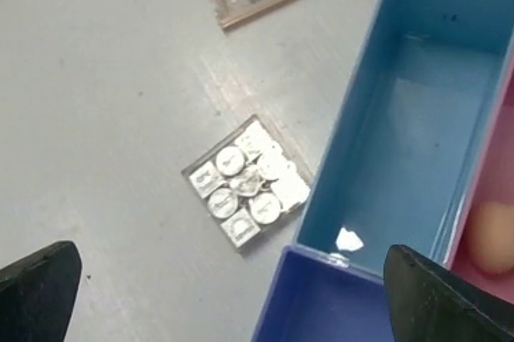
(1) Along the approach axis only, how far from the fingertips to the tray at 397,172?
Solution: The tray at 397,172: 5.7 in.
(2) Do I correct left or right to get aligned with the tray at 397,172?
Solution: From what I can see, right.
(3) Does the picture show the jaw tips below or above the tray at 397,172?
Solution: The jaw tips appear below the tray at 397,172 in the picture.
